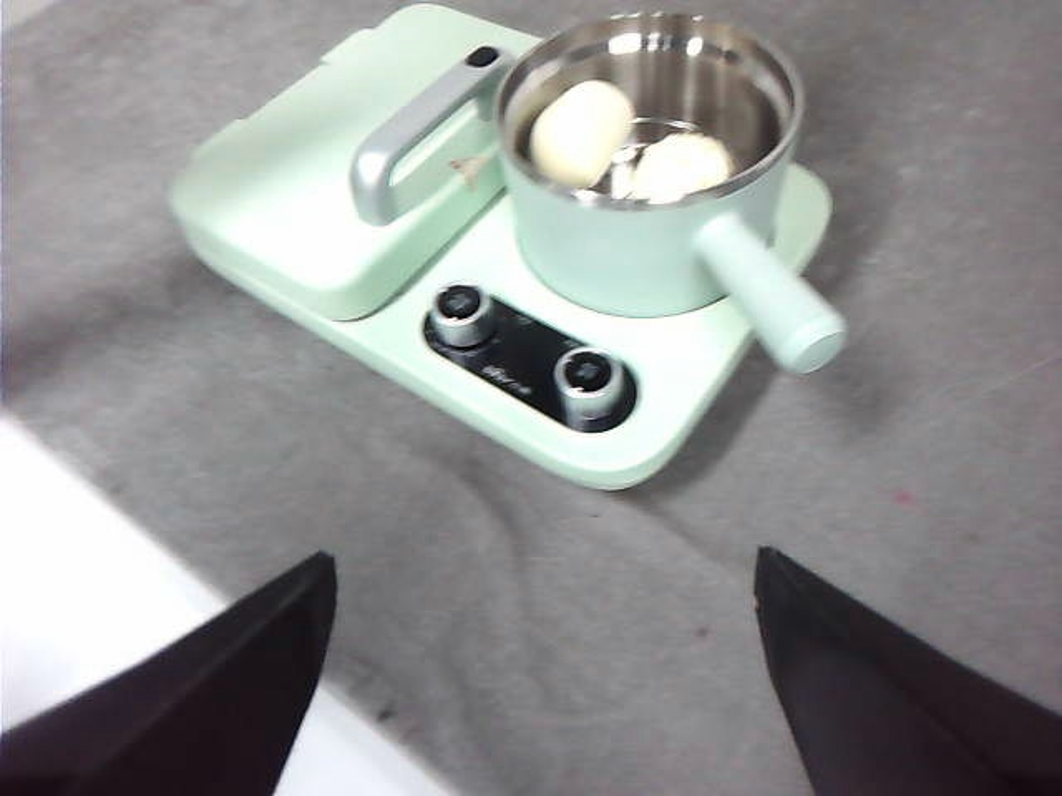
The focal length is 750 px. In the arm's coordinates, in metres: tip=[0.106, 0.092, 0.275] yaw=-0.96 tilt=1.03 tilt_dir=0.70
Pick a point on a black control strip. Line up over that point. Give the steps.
Black control strip: at (515, 360)
Going straight down, the gripper lands: below the image
Error right in the image ≈ -0.043 m
Error up in the image ≈ 0.211 m
Image right, in the arm's axes = (cos(yaw), sin(yaw)) = (cos(-0.96), sin(-0.96)) = (0.574, -0.819)
Image up, in the arm's axes = (-sin(yaw), cos(yaw)) = (0.819, 0.574)
Move = error right × image right + error up × image up = -0.043 × (0.574, -0.819) + 0.211 × (0.819, 0.574) = (0.148, 0.156) m
Target = tip + move = (0.106, 0.092) + (0.148, 0.156) = (0.254, 0.248) m
Length of the move = √(0.148² + 0.156²) = 0.215 m
Lined up before the move (within 0.02 m)? 0.215 ≥ 0.02, so no
